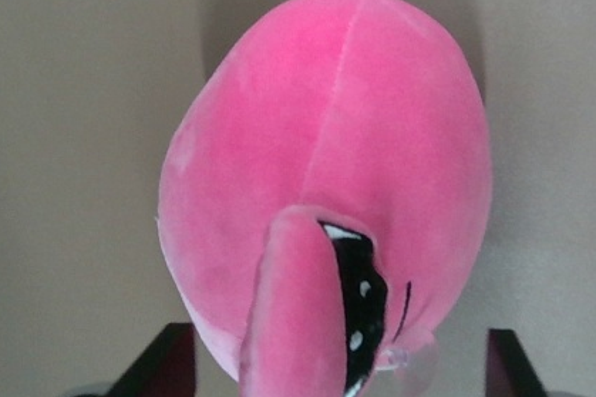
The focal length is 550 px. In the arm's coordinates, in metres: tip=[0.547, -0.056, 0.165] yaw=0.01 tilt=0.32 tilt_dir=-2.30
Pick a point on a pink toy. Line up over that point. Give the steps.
Pink toy: pixel (330, 138)
Spot straight below the gripper: (340, 366)
Gap right in the image ≈ -0.010 m
Gap up in the image ≈ 0.060 m
Image right, in the arm's axes = (cos(yaw), sin(yaw)) = (cos(0.01), sin(0.01)) = (1.000, 0.010)
Image up, in the arm's axes = (-sin(yaw), cos(yaw)) = (-0.010, 1.000)
Move = gap right × image right + gap up × image up = -0.010 × (1.000, 0.010) + 0.060 × (-0.010, 1.000) = (-0.011, 0.060) m
Goal = tip + move = (0.547, -0.056) + (-0.011, 0.060) = (0.536, 0.004) m
Distance to move = √((-0.011)² + 0.060²) = 0.061 m
Already lined up (within 0.02 m)? 0.061 ≥ 0.02, so no
